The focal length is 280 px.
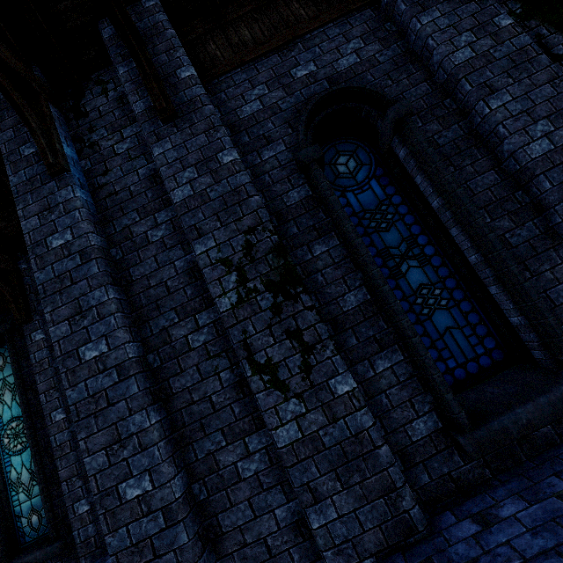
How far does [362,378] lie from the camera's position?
10.2 ft

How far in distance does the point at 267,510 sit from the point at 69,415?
5.78 meters

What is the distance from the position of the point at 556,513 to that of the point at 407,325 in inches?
67.4

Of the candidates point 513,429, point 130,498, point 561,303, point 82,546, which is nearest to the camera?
point 513,429

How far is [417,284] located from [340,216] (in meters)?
1.42

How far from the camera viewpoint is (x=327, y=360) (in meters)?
2.90

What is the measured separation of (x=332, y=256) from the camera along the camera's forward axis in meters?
3.41

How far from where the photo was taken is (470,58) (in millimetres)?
3461

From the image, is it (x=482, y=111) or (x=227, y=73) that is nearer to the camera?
(x=482, y=111)

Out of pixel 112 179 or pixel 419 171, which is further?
pixel 112 179

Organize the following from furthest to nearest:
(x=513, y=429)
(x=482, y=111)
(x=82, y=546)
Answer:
1. (x=82, y=546)
2. (x=482, y=111)
3. (x=513, y=429)

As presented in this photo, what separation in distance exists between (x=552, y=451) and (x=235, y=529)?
3259mm

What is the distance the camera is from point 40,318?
689 cm

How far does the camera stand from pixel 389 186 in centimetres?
400

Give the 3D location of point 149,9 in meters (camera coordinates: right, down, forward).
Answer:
(-1.94, -4.02, 4.16)

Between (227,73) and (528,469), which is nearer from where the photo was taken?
(528,469)

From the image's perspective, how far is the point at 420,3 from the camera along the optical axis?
12.1ft

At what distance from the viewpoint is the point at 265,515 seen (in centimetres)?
292

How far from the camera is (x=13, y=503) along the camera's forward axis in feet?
21.3

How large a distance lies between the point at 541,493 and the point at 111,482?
13.0 feet

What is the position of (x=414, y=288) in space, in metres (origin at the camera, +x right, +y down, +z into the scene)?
(1.74, 0.10, 3.67)

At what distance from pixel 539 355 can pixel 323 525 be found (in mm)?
2819

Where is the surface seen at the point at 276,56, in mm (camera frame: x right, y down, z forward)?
(-71, -3278, 4105)
